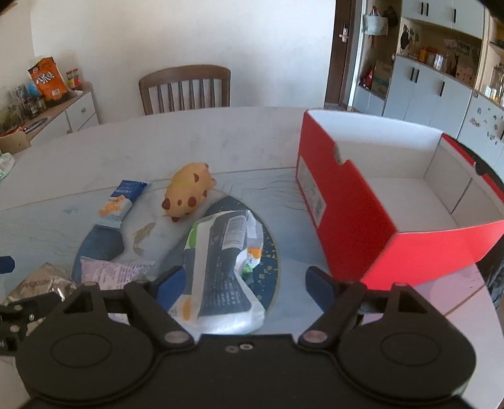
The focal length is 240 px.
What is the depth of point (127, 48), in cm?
83.0
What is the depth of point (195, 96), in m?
1.088
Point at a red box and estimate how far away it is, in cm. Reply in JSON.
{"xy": [403, 208], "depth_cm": 30.5}
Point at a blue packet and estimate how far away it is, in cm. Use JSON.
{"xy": [121, 200], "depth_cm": 28.8}
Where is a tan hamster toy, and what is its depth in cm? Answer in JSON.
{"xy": [188, 189], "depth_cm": 26.7}
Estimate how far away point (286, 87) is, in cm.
114.4
